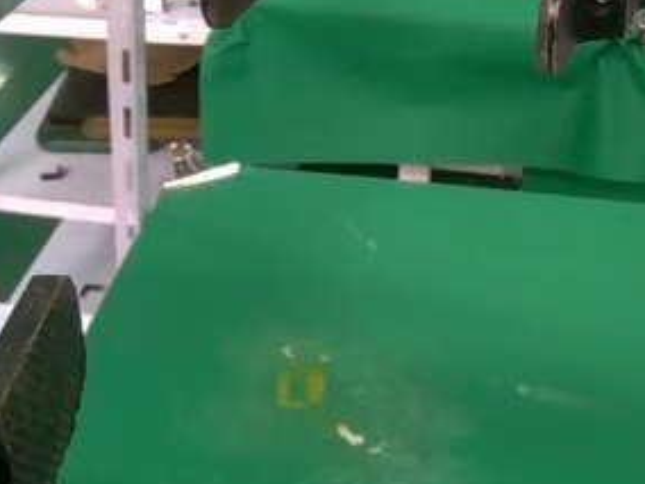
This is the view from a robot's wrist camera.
1. How far into the scene is the point at (430,480), counting from the camera in cm? Roughly is fine. Tell me briefly.
The depth is 62 cm.
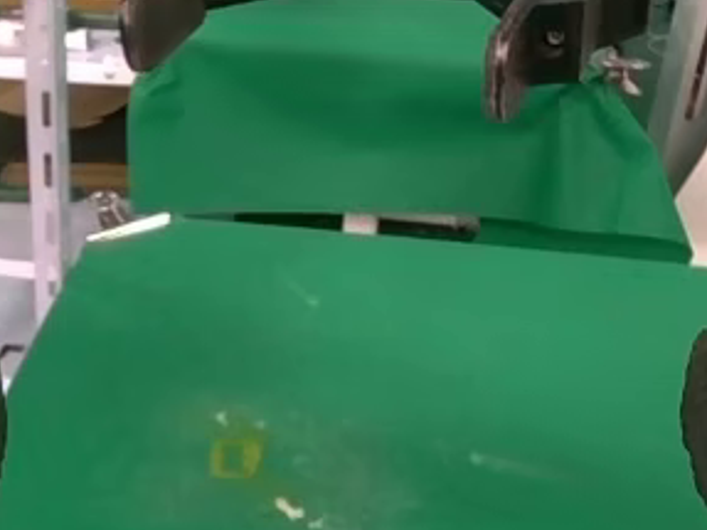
2. How far into the scene is the point at (464,250), counting from the camera in cm? Roughly is fine. Tell me briefly.
The depth is 92 cm.
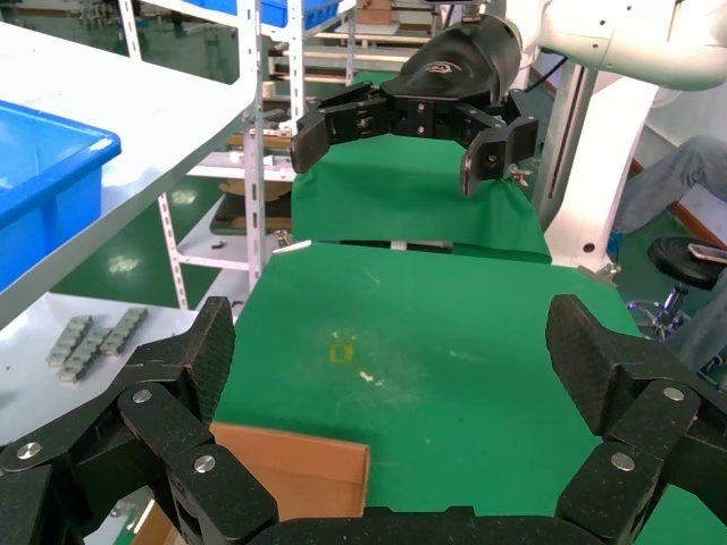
3. How far into the scene is the point at (368,497), counting from the camera in cm? Roughly is fine. Tell me briefly.
The depth is 50 cm.
